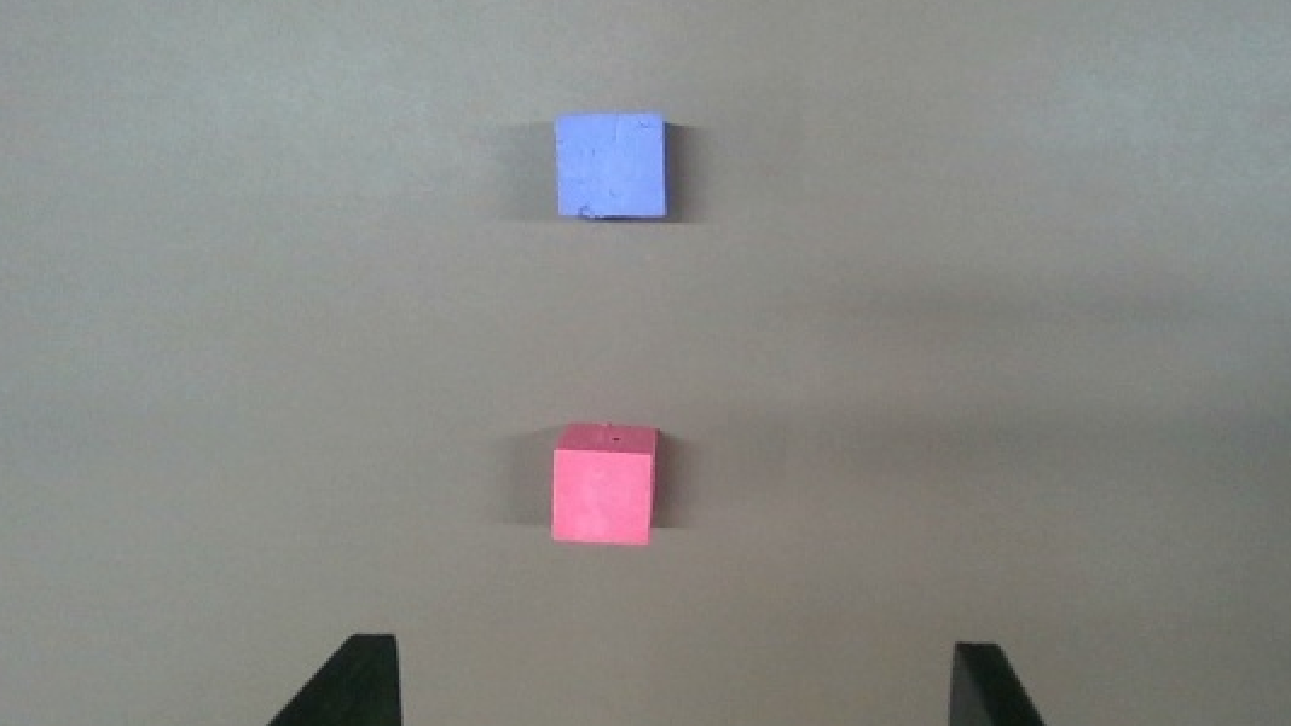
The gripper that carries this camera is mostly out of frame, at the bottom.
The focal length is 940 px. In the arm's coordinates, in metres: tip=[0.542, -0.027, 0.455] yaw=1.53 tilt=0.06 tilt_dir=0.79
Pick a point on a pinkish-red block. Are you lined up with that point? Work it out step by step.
Pinkish-red block: pixel (600, 499)
Spot straight below the gripper: (691, 349)
Error right in the picture ≈ -0.058 m
Error up in the picture ≈ -0.083 m
Picture right, in the arm's axes = (cos(yaw), sin(yaw)) = (cos(1.53), sin(1.53)) = (0.041, 0.999)
Picture up, in the arm's axes = (-sin(yaw), cos(yaw)) = (-0.999, 0.041)
Move = error right · picture right + error up · picture up = -0.058 · (0.041, 0.999) + (-0.083) · (-0.999, 0.041) = (0.081, -0.061) m
Target = tip + move = (0.542, -0.027) + (0.081, -0.061) = (0.623, -0.088) m
Distance to move = √(0.081² + (-0.061)²) = 0.101 m
Lined up (within 0.02 m)? 0.101 ≥ 0.02, so no
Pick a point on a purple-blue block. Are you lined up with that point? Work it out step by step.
Purple-blue block: pixel (608, 151)
Spot straight below the gripper: (691, 349)
Error right in the picture ≈ -0.044 m
Error up in the picture ≈ 0.125 m
Picture right, in the arm's axes = (cos(yaw), sin(yaw)) = (cos(1.53), sin(1.53)) = (0.041, 0.999)
Picture up, in the arm's axes = (-sin(yaw), cos(yaw)) = (-0.999, 0.041)
Move = error right · picture right + error up · picture up = -0.044 · (0.041, 0.999) + 0.125 · (-0.999, 0.041) = (-0.127, -0.039) m
Target = tip + move = (0.542, -0.027) + (-0.127, -0.039) = (0.415, -0.066) m
Distance to move = √((-0.127)² + (-0.039)²) = 0.133 m
Lined up (within 0.02 m)? 0.133 ≥ 0.02, so no
